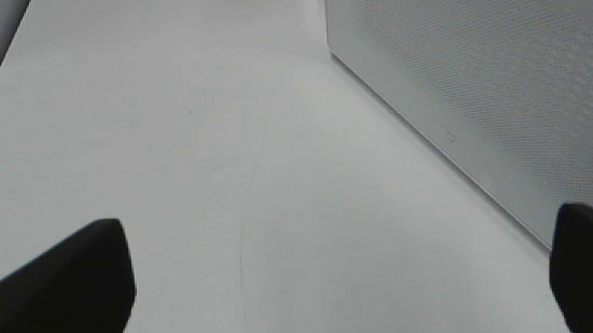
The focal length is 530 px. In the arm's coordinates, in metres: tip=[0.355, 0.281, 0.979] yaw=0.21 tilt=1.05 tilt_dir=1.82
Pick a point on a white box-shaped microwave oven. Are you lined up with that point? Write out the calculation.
White box-shaped microwave oven: at (521, 30)
Going straight down, the gripper lands: below the picture
Error right in the picture ≈ 0.103 m
Error up in the picture ≈ 0.201 m
Picture right, in the arm's axes = (cos(yaw), sin(yaw)) = (cos(0.21), sin(0.21)) = (0.978, 0.208)
Picture up, in the arm's axes = (-sin(yaw), cos(yaw)) = (-0.208, 0.978)
Move = error right × picture right + error up × picture up = 0.103 × (0.978, 0.208) + 0.201 × (-0.208, 0.978) = (0.059, 0.218) m
Target = tip + move = (0.355, 0.281) + (0.059, 0.218) = (0.414, 0.499) m
Distance to move = √(0.059² + 0.218²) = 0.226 m
Lined up (within 0.02 m)? 0.226 ≥ 0.02, so no
